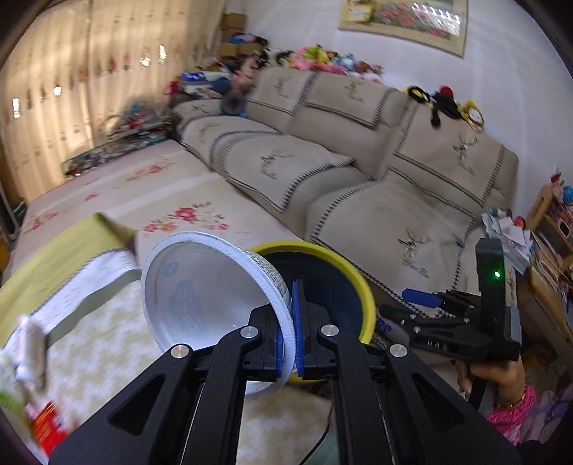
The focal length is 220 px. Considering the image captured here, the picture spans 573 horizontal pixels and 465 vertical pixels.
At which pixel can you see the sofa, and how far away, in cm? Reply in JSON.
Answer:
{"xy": [358, 171], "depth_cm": 120.1}

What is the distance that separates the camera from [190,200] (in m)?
1.228

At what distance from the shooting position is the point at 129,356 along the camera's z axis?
0.530 ft

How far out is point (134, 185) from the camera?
51.26 inches

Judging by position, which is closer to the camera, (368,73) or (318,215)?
(318,215)

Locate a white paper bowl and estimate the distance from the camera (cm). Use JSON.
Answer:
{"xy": [201, 286], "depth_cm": 12.5}

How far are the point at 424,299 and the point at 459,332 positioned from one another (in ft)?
0.373

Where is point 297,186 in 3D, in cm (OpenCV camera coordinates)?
(5.6, -21.9, 97.3)

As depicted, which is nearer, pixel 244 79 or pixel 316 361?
pixel 316 361

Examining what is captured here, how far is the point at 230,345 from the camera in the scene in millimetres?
68

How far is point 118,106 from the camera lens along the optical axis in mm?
1631

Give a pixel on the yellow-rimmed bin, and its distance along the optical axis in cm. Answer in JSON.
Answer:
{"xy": [343, 271], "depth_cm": 37.0}

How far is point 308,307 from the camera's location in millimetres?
95

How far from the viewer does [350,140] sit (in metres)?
1.242

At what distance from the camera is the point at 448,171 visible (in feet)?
2.881

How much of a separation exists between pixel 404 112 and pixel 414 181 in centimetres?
44.9

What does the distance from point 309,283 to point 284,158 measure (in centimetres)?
82.1

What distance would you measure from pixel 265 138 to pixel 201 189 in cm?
52.0

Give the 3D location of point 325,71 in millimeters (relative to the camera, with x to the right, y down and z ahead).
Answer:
(308, -1265, 1328)

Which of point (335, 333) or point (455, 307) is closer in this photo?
point (335, 333)
